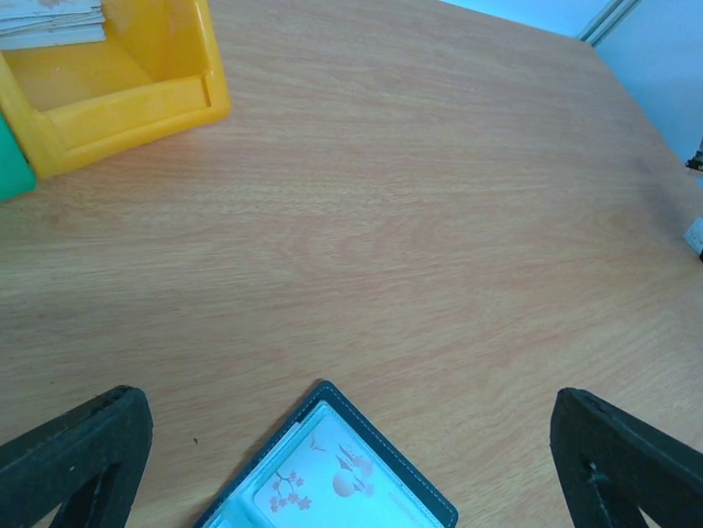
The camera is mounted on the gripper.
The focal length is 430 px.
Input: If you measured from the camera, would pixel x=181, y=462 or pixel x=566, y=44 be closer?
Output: Pixel x=181, y=462, by the look of it.
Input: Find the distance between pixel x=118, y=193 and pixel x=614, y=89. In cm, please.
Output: Approximately 74.3 cm.
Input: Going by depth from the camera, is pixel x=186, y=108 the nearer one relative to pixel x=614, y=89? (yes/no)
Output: Yes.
